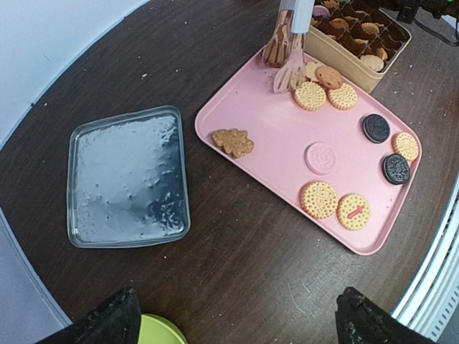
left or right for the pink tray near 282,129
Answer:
right
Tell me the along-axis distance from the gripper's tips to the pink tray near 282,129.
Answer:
approximately 259 mm
